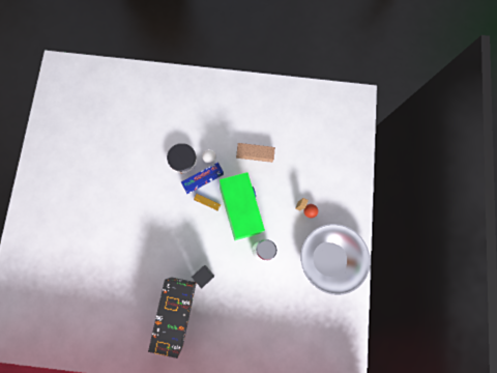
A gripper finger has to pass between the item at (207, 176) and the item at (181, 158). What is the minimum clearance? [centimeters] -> 2.2 cm
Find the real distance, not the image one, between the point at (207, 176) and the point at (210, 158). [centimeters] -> 5.6 cm
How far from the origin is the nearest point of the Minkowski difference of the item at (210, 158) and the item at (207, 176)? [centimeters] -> 1.3 cm
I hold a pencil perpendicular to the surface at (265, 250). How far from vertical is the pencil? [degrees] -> 0°
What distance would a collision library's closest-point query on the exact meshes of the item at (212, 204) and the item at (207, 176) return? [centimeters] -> 1.2 cm
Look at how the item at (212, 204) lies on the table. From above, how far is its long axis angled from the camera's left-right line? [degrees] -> 24°
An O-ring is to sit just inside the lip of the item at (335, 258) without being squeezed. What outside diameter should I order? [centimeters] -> 17.9 cm
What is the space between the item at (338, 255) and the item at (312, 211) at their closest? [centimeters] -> 3.5 cm
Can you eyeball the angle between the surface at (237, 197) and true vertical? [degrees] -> 90°
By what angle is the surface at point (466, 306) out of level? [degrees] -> 90°
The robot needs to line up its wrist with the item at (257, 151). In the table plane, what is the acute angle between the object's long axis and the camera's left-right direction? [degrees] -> 6°
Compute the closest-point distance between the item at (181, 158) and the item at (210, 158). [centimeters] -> 1.7 cm
